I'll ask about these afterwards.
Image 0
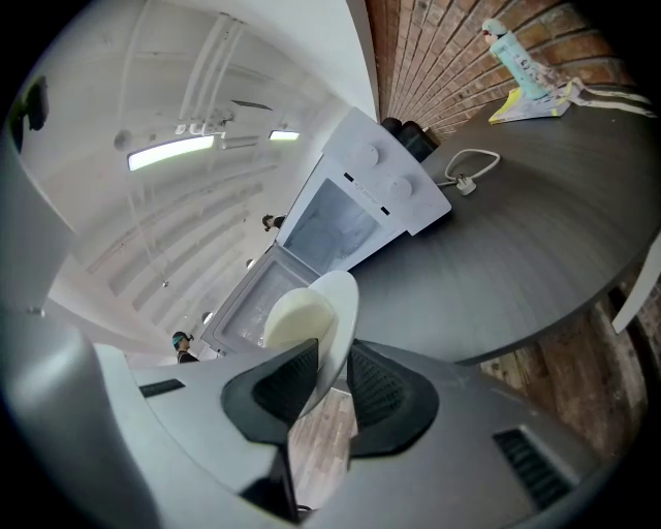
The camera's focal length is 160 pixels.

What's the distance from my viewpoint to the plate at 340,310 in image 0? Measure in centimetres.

11.3

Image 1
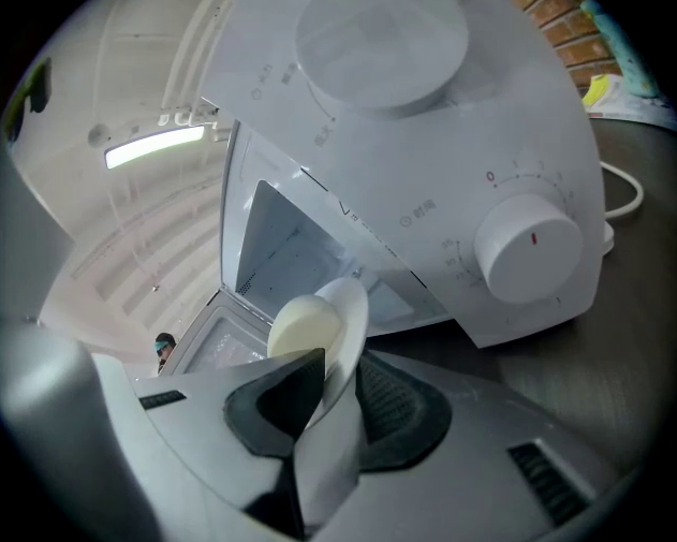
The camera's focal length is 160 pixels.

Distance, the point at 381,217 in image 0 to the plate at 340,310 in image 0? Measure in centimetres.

27.3

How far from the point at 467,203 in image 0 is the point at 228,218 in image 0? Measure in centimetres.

549.4

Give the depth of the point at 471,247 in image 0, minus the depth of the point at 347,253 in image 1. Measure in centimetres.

-29.7

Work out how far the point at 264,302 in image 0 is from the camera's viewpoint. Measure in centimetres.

42.2

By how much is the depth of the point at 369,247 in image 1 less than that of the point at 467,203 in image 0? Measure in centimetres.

11.4

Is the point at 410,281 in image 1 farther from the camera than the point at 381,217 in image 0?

No.

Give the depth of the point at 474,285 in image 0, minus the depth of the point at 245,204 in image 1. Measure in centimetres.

2.3

